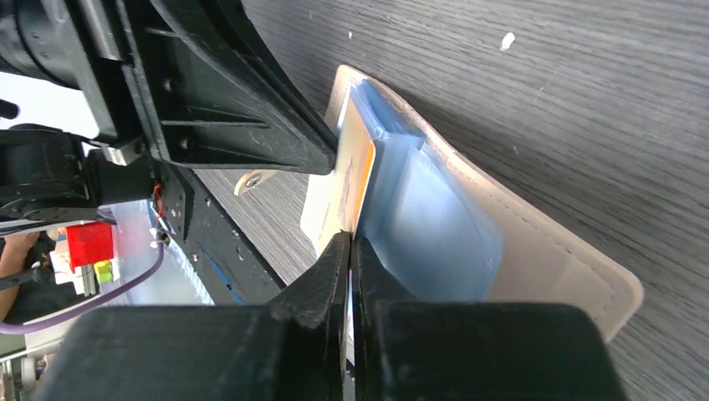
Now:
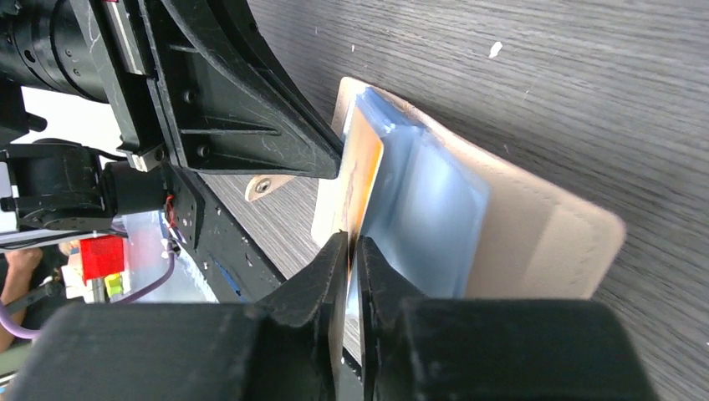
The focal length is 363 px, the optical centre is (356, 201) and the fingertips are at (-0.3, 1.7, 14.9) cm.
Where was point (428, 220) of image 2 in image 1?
[422, 229]
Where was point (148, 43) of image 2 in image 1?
[121, 25]
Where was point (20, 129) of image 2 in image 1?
out of view
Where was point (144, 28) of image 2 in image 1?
[116, 9]
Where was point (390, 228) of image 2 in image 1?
[383, 231]
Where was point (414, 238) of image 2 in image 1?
[407, 242]
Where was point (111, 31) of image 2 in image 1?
[80, 11]
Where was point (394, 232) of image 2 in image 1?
[387, 235]
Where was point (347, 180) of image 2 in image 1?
[343, 176]
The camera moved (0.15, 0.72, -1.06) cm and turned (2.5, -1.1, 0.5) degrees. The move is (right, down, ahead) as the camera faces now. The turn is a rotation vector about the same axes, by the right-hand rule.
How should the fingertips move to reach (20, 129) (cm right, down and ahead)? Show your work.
In image 1: out of view, so can't triangulate
Depth by eye ≈ 21.4 cm
Right of the camera ≈ -20.1 cm
Down from the camera ≈ -4.3 cm
Offset = (right, down, depth) − fingertips = (-20.1, -4.3, 21.4) − (-0.3, 1.7, 14.9) = (-19.8, -6.0, 6.5) cm
Would closing now pinch that exact spot? no
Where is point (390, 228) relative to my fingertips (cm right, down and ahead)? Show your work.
In image 1: (383, 231)
Lens distortion: small
Without the rotation = (383, 231) rotated by (-2.5, 1.1, -0.5) degrees = (390, 247)
Shift in y = 247 − 228 = 19 px
Pixels from centre = 247 − 201 = 46 px
Depth = (focal length × move down − pixels from centre × move ahead) / shift = (363 × 0.72 − 46 × (-1.06)) / 19 = (261.36 − (-48.76)) / 19 = 310.12 / 19 = 16.3 cm
Right of the camera = (x − centre x) × depth / focal length = (390 − 356) × 16.3 / 363 = 1.5 cm
Down from the camera = (y − centre y) × depth / focal length = (228 − 201) × 16.3 / 363 = 1.2 cm
Offset = (right, down, depth) − fingertips = (1.5, 1.2, 16.3) − (-0.3, 1.7, 14.9) = (1.8, -0.5, 1.4) cm
Would closing now pinch that exact spot? maybe
